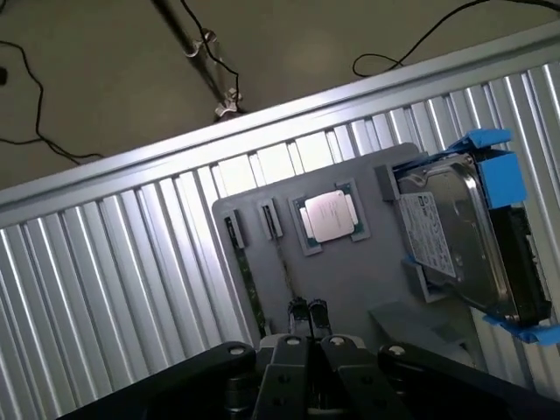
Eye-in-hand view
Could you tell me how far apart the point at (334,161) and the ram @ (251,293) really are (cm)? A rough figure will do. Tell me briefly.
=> Roughly 15 centimetres.
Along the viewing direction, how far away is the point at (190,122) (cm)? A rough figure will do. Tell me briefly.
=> Around 116 centimetres.
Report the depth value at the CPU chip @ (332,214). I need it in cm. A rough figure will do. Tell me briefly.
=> Depth: 32 centimetres.
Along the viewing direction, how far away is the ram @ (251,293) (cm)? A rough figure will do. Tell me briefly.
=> About 33 centimetres.
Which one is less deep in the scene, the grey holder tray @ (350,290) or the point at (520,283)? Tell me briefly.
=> The closer one is the point at (520,283).
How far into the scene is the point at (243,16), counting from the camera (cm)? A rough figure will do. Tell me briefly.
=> Estimated at 116 centimetres.
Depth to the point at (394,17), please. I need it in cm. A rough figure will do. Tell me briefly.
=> That's 116 centimetres.
